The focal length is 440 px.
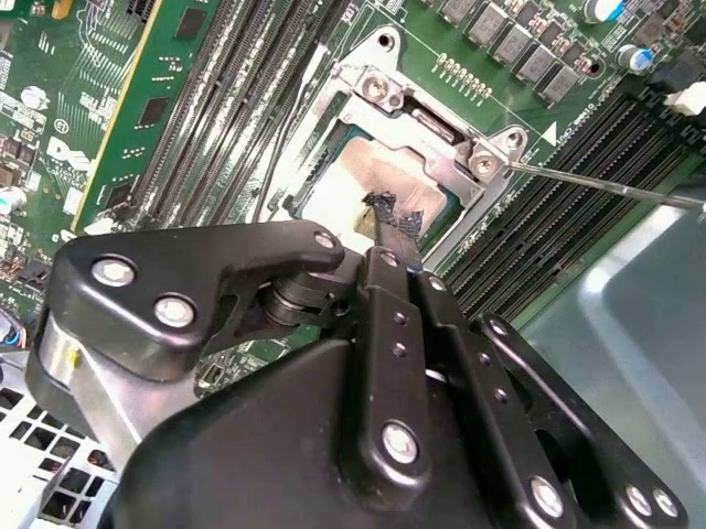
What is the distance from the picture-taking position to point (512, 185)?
0.534ft

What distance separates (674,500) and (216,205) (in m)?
0.158

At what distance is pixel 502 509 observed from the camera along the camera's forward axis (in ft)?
0.211

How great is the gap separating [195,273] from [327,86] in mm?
93

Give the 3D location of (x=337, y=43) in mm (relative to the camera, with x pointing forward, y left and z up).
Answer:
(140, 5, 70)

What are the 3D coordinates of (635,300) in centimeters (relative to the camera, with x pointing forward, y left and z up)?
(15.8, -10.4, -1.4)

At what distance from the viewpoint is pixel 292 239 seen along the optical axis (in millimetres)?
107

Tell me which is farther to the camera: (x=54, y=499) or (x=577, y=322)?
(x=54, y=499)

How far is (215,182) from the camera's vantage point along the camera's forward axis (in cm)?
16.4

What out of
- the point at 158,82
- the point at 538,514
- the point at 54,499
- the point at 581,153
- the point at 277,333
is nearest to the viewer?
the point at 538,514

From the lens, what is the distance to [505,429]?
0.247 feet

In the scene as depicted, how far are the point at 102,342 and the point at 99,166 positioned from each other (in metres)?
0.086

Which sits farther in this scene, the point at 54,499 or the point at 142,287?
the point at 54,499

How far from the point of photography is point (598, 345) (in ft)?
0.524

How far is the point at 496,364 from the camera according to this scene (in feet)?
0.315

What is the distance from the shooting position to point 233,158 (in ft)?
0.521

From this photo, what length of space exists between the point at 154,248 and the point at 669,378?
149mm
